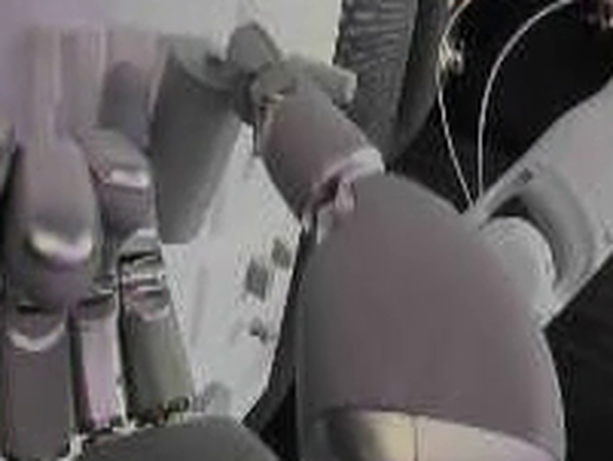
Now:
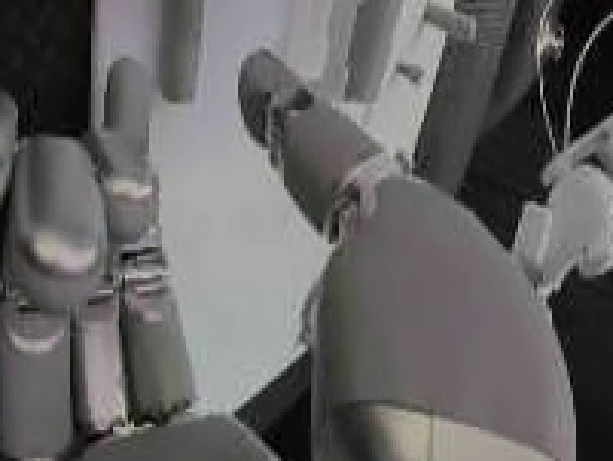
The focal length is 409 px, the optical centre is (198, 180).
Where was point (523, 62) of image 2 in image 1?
[423, 92]
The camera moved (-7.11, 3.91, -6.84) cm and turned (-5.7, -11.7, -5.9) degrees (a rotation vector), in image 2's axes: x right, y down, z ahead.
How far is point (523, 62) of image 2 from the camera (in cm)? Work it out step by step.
In image 1: (423, 92)
Lens distortion: too large to triangulate
Depth ≈ 114.6 cm
